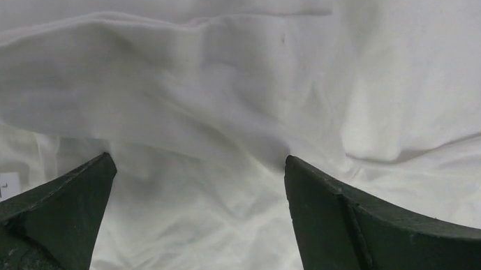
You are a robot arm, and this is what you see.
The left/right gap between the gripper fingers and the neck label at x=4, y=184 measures 9.6 cm left.
